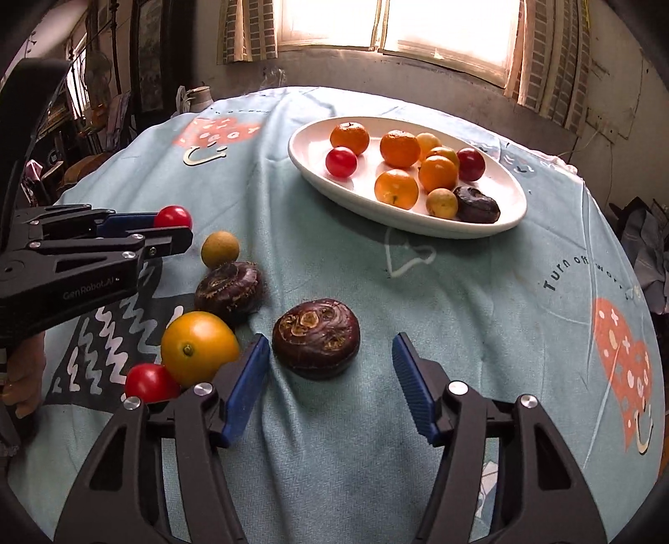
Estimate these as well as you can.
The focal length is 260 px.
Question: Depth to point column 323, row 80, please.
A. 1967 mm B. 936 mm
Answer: B

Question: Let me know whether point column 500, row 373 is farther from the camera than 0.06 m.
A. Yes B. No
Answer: A

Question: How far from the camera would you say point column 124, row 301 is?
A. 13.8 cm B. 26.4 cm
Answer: A

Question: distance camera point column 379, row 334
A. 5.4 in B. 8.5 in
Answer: A

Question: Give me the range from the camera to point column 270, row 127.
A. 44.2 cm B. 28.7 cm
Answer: B

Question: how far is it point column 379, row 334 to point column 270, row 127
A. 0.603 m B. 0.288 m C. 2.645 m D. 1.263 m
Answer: B

